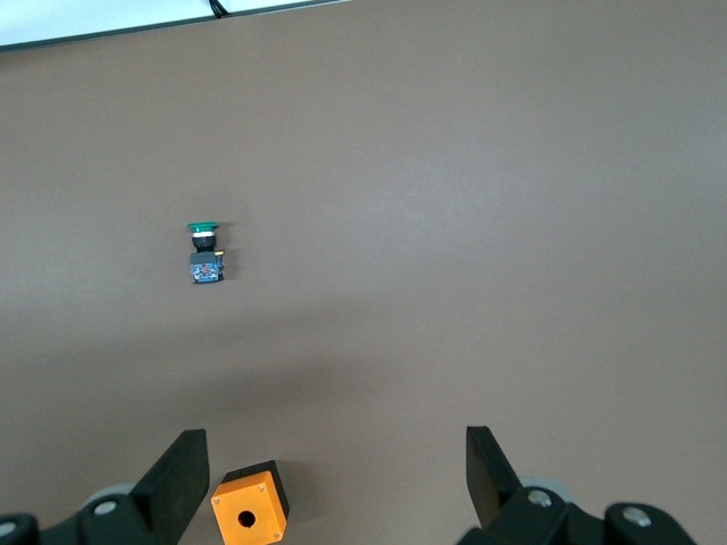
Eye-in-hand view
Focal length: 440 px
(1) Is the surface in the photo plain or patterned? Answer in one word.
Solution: Plain
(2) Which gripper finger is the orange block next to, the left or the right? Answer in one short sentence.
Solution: The orange block is next to the left gripper finger.
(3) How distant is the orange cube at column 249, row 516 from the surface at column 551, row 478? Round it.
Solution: 41 cm
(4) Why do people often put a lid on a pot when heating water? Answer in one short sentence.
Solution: A lid keeps heat in, so the water boils sooner.
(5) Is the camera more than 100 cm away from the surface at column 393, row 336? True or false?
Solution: false
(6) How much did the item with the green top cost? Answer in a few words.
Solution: The photo can't tell.
